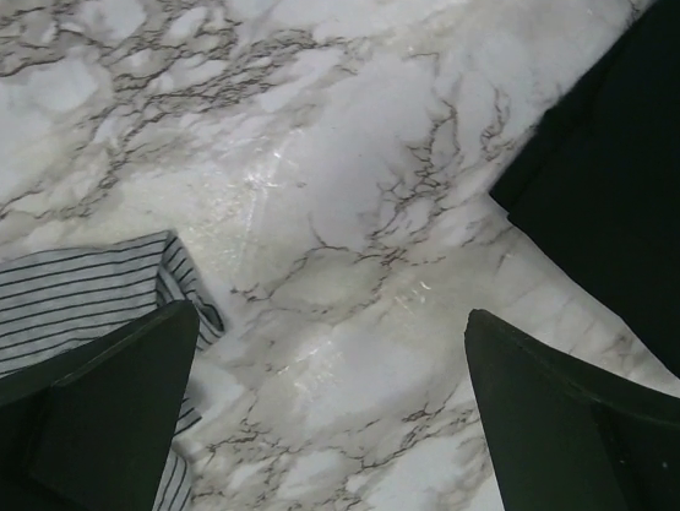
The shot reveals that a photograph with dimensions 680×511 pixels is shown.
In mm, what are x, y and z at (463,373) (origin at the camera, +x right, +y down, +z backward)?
(69, 66, -266)

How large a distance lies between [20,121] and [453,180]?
22.0cm

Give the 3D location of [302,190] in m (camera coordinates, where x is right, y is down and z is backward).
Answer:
(-0.019, -0.033, -0.248)

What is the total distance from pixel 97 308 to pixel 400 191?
0.533 feet

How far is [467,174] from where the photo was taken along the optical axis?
0.25 meters

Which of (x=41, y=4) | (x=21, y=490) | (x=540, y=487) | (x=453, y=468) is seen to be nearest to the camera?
(x=21, y=490)

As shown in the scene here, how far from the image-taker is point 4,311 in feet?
0.76

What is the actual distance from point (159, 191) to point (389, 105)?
124 millimetres

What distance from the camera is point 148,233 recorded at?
0.813ft

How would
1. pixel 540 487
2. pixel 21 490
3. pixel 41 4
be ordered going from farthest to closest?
pixel 41 4 → pixel 540 487 → pixel 21 490

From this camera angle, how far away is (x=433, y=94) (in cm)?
24.2

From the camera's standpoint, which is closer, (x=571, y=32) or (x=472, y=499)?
(x=571, y=32)

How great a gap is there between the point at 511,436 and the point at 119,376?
86mm

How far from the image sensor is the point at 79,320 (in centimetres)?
23.6

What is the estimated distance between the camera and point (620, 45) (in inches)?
9.52

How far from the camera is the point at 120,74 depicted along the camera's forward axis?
0.773 feet

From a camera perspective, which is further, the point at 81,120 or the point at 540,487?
the point at 81,120

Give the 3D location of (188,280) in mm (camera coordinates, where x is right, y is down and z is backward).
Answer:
(-79, 13, -249)

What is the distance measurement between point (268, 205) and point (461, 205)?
10.0 centimetres

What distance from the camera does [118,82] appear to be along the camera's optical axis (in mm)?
236

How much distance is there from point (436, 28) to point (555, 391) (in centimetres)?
20.5

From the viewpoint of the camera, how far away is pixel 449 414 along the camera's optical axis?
0.27 metres
